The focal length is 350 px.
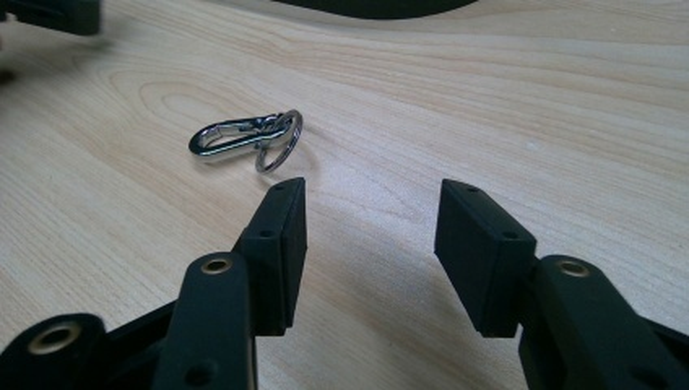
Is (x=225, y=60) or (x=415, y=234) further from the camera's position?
(x=225, y=60)

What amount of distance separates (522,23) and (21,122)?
0.915 feet

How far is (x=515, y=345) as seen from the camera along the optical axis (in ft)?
0.334

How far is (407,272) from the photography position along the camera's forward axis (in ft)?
0.390

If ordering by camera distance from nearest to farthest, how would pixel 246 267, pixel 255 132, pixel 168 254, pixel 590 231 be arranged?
pixel 246 267 < pixel 590 231 < pixel 168 254 < pixel 255 132

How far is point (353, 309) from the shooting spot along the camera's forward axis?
4.55 inches

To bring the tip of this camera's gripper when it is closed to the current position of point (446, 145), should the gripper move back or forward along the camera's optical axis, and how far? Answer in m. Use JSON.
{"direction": "forward", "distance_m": 0.030}

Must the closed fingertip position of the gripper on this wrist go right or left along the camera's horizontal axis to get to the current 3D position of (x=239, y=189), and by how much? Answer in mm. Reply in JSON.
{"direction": "left", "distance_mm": 53}

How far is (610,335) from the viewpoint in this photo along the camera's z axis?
52mm

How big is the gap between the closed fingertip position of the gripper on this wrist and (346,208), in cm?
2.4

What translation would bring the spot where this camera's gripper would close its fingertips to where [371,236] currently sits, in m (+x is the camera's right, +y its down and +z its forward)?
(0.001, 0.009, 0.016)

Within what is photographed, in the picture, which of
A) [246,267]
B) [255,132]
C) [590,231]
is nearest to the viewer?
[246,267]

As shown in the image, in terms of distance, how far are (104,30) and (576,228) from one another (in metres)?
0.299

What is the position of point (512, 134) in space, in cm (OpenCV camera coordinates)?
(6.7, -2.4, 14.0)

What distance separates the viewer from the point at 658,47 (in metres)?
0.148

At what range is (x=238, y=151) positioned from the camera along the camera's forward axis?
0.160m

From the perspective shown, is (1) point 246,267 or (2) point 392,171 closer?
(1) point 246,267

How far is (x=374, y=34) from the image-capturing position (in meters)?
0.185

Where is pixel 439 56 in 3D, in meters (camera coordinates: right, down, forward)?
(0.046, -0.066, 0.169)

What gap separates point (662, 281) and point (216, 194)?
15.7cm

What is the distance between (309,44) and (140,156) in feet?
0.341

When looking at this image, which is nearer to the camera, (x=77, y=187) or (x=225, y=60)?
(x=77, y=187)

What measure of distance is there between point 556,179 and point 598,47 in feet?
0.242

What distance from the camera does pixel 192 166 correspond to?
0.529 feet

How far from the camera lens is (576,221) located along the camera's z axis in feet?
0.384

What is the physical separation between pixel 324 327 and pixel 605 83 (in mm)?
147

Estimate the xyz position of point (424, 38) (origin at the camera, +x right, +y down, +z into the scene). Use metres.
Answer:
(0.041, -0.079, 0.177)
